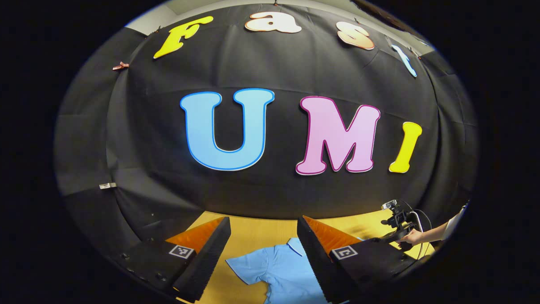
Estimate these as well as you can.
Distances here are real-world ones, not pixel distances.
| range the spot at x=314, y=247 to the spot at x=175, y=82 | 66.4 centimetres. |
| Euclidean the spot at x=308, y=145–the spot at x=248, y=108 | 25.0 centimetres. |
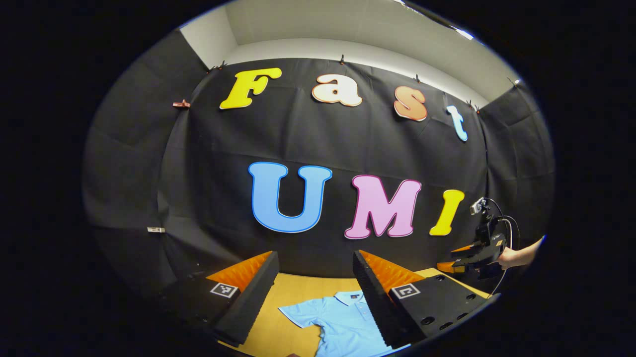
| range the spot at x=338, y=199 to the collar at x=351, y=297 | 52.9 centimetres. |
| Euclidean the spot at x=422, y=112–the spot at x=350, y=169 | 60.1 centimetres. |
